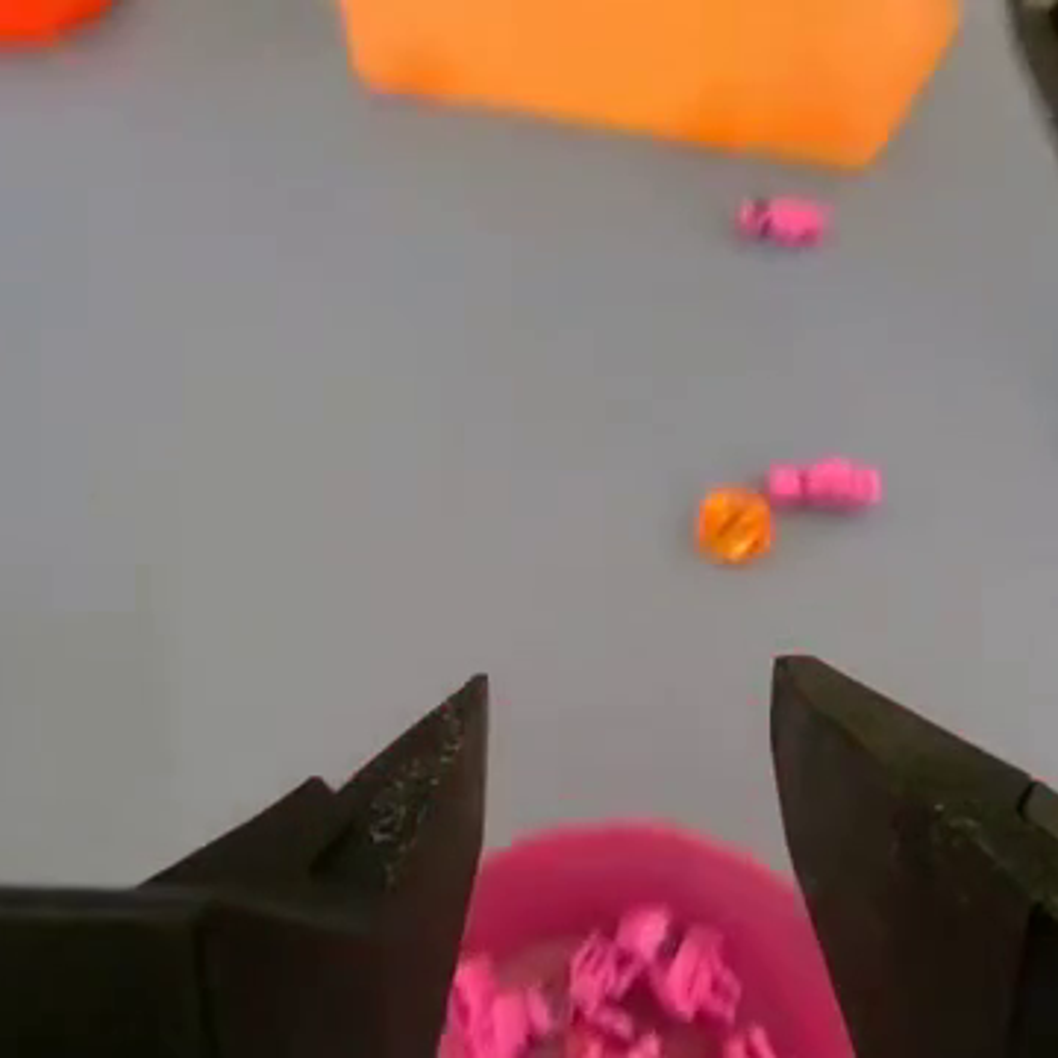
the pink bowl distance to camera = 0.22 m
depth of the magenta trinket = 0.30 m
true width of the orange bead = 0.02 m
